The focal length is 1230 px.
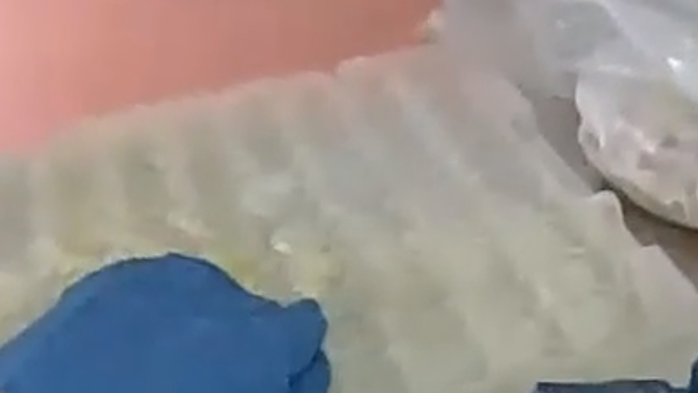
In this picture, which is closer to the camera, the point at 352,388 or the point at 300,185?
the point at 352,388

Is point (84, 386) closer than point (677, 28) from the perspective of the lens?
Yes

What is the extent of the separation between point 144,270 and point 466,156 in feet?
0.68

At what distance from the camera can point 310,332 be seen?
1.930 ft

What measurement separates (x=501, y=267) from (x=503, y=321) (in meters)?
0.05

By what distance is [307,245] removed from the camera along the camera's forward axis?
0.68 metres

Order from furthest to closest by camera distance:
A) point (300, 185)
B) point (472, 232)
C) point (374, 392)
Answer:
point (300, 185), point (472, 232), point (374, 392)

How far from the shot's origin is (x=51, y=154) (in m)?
0.78

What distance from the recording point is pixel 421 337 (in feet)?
1.95

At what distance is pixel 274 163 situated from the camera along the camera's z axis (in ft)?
2.54

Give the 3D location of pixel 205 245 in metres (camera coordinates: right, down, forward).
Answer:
(-0.081, 0.028, 0.702)

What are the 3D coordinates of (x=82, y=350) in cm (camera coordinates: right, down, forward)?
(-12.8, 7.4, 59.3)

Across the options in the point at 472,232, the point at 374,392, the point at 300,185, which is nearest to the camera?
the point at 374,392

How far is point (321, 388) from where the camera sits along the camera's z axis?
21.93 inches

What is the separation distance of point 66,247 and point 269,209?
11.8cm

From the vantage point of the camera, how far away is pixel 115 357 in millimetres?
582

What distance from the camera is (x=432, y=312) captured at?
612 mm

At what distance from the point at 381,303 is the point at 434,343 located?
0.04 m

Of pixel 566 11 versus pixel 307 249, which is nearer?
pixel 307 249

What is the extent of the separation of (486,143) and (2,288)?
0.29 m

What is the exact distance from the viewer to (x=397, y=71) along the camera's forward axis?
2.807ft

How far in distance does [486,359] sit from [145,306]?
174mm

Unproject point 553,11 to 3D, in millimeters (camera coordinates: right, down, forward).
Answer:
(128, -116, 769)
